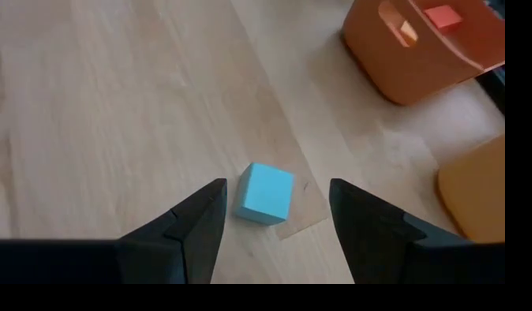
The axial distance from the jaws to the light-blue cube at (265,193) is 0.04 m.
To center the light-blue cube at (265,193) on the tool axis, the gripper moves 0.00 m left and 0.03 m down.
